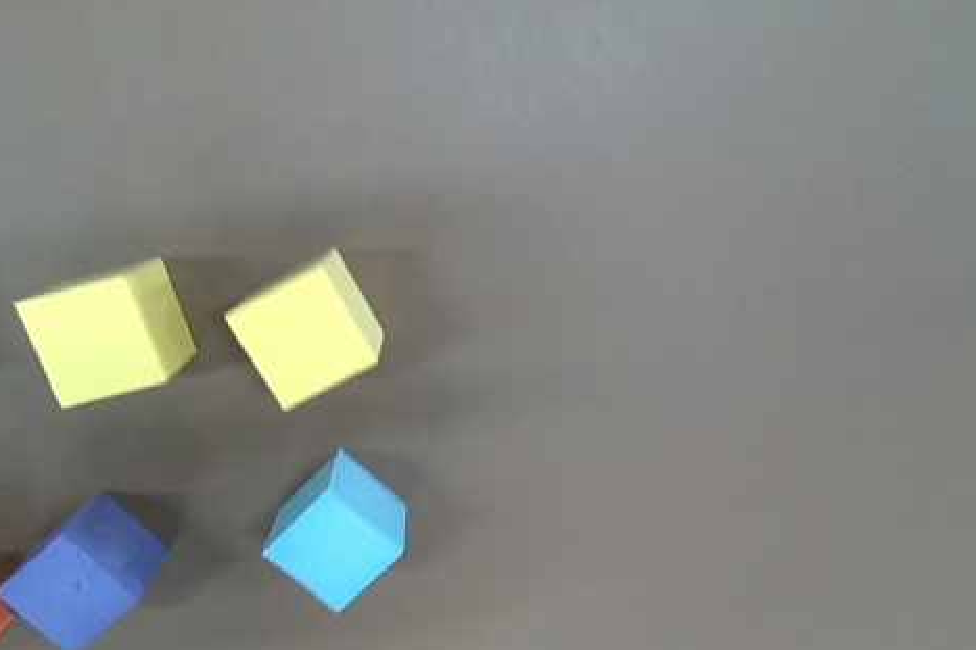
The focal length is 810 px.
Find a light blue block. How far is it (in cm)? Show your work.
Location: (339, 531)
Endpoints: (295, 577), (386, 487)
Apparent size = √((386 − 295)² + (577 − 487)²) = 128 px
Actual size ≈ 7.9 cm
Distance from the camera = focal length × actual size ÷ apparent size = 810 × 7.9 ÷ 128 = 50.0 cm
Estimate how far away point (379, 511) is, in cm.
50.0
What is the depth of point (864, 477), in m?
0.554
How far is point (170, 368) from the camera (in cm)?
44.5
